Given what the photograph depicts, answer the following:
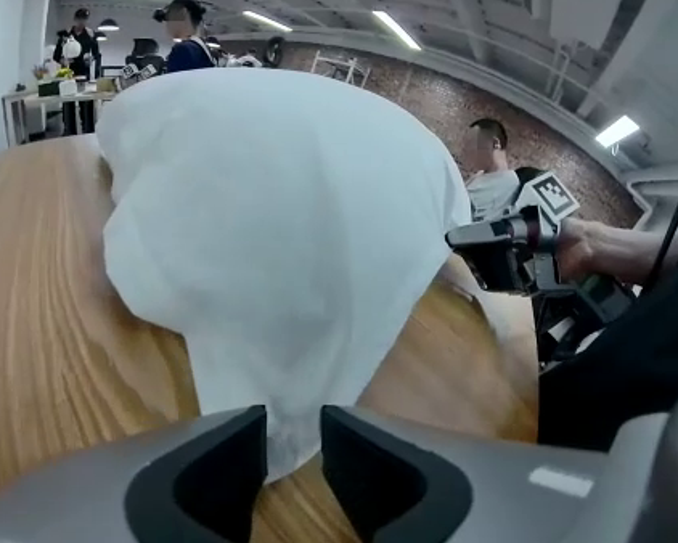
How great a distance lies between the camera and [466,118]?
4023 mm

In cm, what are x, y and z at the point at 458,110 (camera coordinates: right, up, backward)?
(231.4, 299.2, -404.1)

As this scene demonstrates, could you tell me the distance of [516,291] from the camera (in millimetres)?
329

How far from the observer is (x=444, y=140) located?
4.340 metres

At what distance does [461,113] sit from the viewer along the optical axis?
13.228ft

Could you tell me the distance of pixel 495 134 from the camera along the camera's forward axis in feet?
3.585

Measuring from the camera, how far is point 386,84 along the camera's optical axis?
4484 mm

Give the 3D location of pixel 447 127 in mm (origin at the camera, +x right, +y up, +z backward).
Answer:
(2119, 2709, -4243)

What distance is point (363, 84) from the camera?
468.2cm

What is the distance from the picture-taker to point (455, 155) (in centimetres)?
431.9

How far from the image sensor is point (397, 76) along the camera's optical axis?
4.334 metres

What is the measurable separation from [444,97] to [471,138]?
4167 millimetres

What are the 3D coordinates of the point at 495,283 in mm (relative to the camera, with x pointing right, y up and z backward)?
(231, -14, -339)
